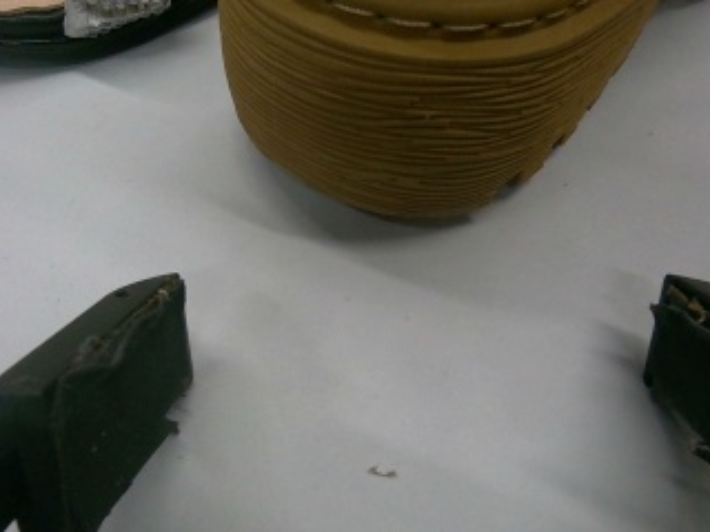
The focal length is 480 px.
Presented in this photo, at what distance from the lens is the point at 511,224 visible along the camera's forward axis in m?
0.115

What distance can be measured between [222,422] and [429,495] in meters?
0.042

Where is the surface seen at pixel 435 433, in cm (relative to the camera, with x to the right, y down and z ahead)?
(1.6, 3.2, 9.2)

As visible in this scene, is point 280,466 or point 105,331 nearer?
point 105,331

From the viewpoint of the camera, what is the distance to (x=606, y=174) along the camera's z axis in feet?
0.401

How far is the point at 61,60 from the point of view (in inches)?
5.95

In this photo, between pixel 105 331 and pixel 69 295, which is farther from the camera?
pixel 69 295

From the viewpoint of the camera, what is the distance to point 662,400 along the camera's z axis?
9.3 cm

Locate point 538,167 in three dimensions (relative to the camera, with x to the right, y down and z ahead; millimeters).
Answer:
(45, -24, 116)

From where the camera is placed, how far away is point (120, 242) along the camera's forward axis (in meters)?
0.118

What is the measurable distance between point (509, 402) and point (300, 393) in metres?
0.042

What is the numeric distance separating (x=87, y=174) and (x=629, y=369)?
13.8cm

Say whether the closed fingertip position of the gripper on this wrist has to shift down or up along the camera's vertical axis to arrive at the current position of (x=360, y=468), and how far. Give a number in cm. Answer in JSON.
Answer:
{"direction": "down", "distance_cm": 3.1}

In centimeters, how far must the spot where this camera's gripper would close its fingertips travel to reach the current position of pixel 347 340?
2.0

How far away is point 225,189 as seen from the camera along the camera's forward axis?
0.124m

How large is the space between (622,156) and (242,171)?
10.0 centimetres

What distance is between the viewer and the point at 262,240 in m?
0.116

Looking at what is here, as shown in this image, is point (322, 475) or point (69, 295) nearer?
point (322, 475)

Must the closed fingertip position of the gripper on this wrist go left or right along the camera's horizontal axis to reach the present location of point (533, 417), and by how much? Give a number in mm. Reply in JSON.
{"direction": "right", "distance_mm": 22}

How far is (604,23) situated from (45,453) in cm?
10.8

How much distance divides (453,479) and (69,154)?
0.126 metres

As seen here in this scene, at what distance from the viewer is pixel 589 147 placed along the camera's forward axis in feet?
0.417

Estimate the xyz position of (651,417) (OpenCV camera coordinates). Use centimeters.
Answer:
(5.8, 3.0, 9.2)

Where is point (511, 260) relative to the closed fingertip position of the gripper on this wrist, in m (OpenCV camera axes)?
(0.023, -0.008, -0.001)

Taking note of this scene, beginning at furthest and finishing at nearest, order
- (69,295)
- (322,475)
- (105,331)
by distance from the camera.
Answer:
1. (69,295)
2. (322,475)
3. (105,331)

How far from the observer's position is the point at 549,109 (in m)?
0.093

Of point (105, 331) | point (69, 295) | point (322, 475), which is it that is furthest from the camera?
point (69, 295)
